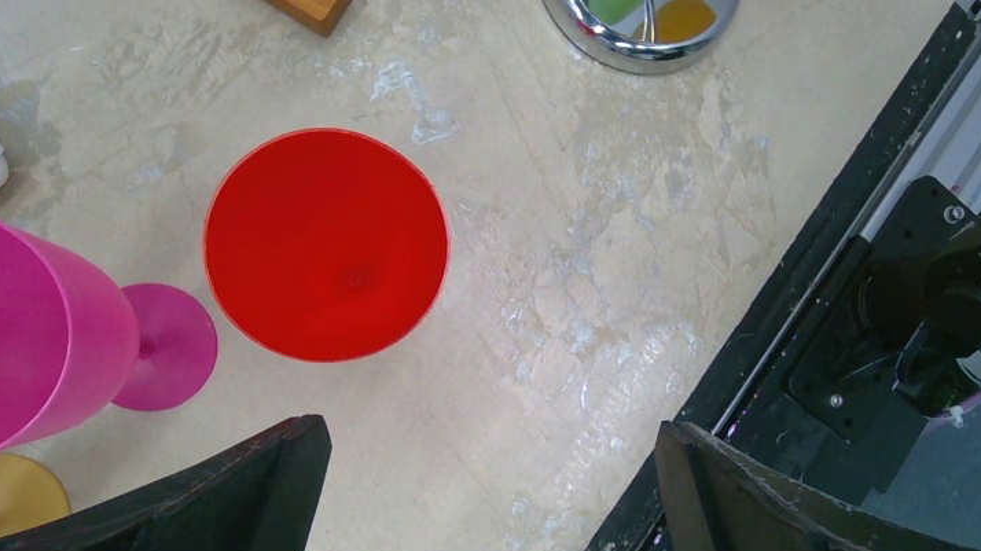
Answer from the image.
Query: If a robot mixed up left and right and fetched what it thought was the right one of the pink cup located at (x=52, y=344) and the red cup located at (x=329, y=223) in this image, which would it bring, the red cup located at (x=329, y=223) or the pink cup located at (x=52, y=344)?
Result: the pink cup
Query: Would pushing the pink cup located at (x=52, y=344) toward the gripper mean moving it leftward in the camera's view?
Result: no
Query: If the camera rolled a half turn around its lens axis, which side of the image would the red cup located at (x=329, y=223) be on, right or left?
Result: right
